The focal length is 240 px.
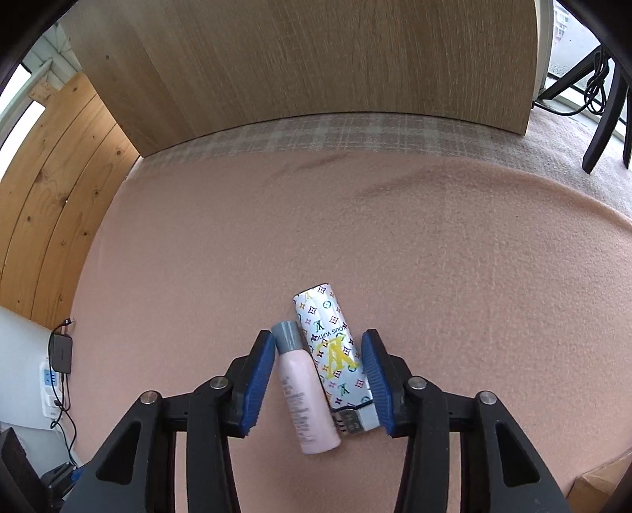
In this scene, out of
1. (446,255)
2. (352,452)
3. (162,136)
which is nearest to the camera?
(352,452)

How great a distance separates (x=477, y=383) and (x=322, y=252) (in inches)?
4.69

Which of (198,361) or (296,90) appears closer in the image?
(198,361)

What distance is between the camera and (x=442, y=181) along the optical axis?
141mm

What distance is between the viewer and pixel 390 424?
0.213 feet

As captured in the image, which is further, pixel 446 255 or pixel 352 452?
pixel 446 255

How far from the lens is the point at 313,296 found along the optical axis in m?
0.12

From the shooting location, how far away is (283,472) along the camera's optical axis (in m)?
0.11

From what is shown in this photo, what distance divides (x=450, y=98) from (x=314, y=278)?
18.6 centimetres

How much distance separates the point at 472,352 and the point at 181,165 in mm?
348

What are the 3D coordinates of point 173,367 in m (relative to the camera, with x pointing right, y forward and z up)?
(-0.113, 0.157, -0.075)

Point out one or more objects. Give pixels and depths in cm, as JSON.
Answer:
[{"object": "silver patterned lighter", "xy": [334, 351], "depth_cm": 11.1}, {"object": "pink cloth", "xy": [474, 276], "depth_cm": 11.7}, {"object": "small pink bottle", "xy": [305, 397], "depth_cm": 10.3}]

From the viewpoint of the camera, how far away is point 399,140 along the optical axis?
0.17m

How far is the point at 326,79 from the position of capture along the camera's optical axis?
0.17 m

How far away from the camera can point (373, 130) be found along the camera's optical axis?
0.581 ft

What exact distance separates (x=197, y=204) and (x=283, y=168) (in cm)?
9.4

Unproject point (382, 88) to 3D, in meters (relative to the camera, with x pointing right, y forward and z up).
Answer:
(0.056, 0.160, 0.157)

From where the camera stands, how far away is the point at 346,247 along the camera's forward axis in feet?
0.48
